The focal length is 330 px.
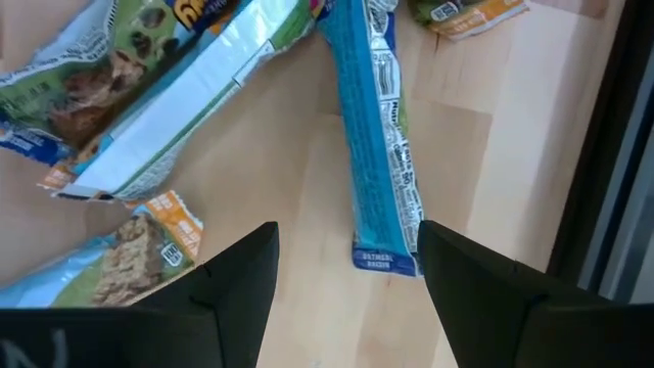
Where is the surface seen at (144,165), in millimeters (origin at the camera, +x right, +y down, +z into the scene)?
(-68, -6, 125)

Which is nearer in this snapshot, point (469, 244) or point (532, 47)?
point (469, 244)

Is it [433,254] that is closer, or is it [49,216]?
[433,254]

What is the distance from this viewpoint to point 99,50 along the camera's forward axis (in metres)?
0.122

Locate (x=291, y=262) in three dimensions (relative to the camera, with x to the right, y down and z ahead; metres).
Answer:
(-0.016, 0.040, 0.165)

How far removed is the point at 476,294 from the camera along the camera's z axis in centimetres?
7.6

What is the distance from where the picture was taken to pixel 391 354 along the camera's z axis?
0.592ft

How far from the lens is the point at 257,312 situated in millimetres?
80

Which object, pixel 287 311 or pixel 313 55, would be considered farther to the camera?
pixel 287 311

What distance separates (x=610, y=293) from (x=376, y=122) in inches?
5.82

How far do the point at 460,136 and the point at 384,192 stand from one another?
5.6cm

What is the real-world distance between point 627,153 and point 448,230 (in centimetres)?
12.2

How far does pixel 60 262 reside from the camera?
0.134 m

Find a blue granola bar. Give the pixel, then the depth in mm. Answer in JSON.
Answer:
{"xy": [380, 153], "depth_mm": 132}

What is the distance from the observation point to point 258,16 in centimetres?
11.6

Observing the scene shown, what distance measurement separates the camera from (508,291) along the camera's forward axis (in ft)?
0.213

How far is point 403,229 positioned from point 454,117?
63 millimetres

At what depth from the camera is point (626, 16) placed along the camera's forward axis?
0.525ft
